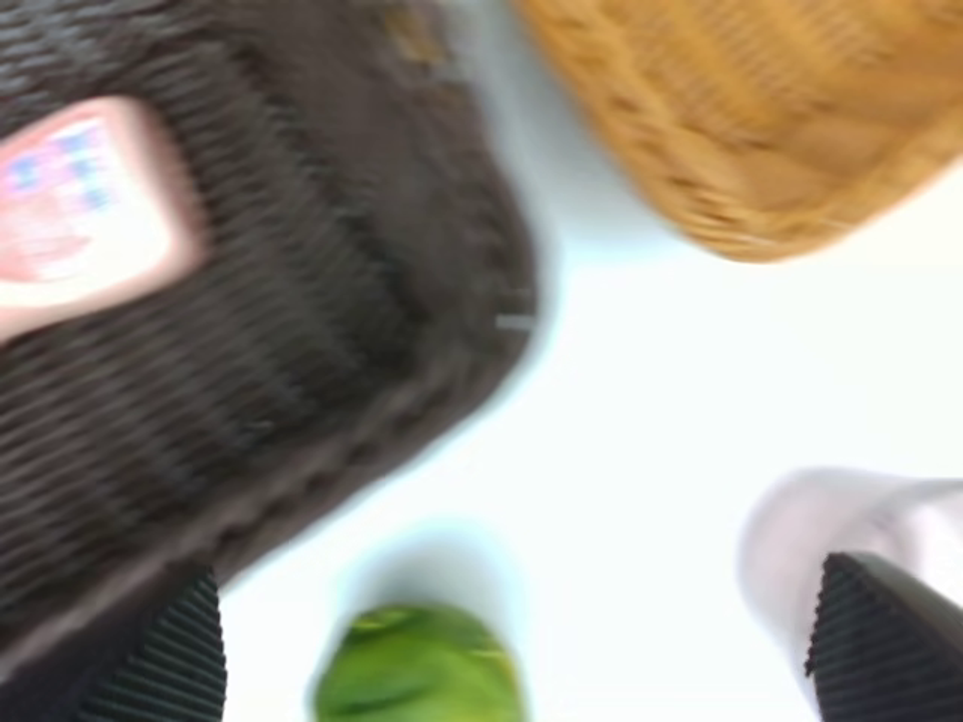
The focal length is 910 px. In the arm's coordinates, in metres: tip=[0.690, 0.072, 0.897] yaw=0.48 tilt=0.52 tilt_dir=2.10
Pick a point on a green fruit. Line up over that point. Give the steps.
Green fruit: pixel (410, 662)
Spot straight below the gripper: (512, 522)
Error right in the image ≈ -0.026 m
Error up in the image ≈ -0.031 m
Image right, in the arm's axes = (cos(yaw), sin(yaw)) = (cos(0.48), sin(0.48)) = (0.887, 0.462)
Image up, in the arm's axes = (-sin(yaw), cos(yaw)) = (-0.462, 0.887)
Move = error right × image right + error up × image up = -0.026 × (0.887, 0.462) + (-0.031) × (-0.462, 0.887) = (-0.009, -0.040) m
Target = tip + move = (0.690, 0.072) + (-0.009, -0.040) = (0.681, 0.032) m
Distance to move = √((-0.009)² + (-0.040)²) = 0.041 m
Lined up before moving (within 0.02 m)? 0.041 ≥ 0.02, so no
